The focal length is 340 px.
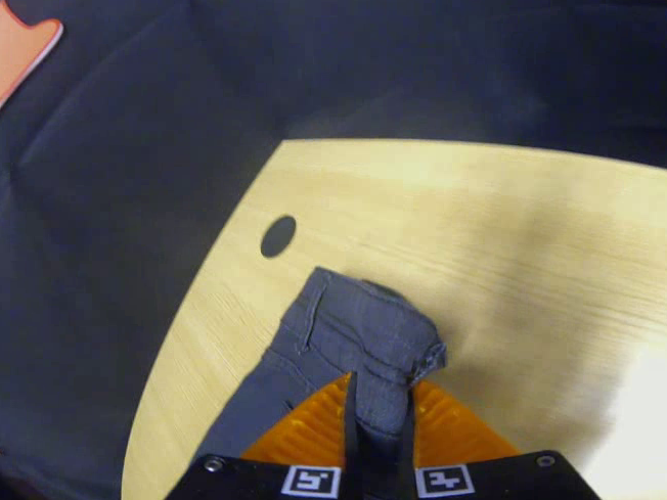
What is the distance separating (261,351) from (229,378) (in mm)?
56

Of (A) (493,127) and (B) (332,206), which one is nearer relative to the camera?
(A) (493,127)

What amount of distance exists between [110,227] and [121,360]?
22.5 cm

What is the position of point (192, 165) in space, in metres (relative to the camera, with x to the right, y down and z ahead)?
(-0.199, -0.131, 0.415)

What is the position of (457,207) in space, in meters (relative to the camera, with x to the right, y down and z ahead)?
(0.096, -0.038, 0.239)

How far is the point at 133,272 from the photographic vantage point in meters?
0.401

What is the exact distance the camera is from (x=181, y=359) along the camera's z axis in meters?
0.367

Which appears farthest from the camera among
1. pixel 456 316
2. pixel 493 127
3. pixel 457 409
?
pixel 493 127

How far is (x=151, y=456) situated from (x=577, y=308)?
52.8 cm

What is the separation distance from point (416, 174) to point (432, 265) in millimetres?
108

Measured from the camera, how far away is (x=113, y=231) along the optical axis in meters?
0.372

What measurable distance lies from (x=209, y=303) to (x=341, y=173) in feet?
0.776

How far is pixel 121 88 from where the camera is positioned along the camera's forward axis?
303 millimetres

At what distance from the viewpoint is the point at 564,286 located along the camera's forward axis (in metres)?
0.160

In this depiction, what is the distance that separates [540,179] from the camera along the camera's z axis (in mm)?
205

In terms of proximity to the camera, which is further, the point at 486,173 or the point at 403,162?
the point at 403,162

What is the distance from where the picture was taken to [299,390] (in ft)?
0.674

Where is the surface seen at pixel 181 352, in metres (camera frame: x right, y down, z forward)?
(-0.200, 0.149, 0.376)

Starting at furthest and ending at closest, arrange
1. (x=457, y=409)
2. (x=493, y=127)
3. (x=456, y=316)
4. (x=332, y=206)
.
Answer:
(x=332, y=206)
(x=493, y=127)
(x=456, y=316)
(x=457, y=409)

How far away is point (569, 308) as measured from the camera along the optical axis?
0.152m

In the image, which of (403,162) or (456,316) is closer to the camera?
(456,316)

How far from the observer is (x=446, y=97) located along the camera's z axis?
0.267 meters

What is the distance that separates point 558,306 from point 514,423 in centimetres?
8.2
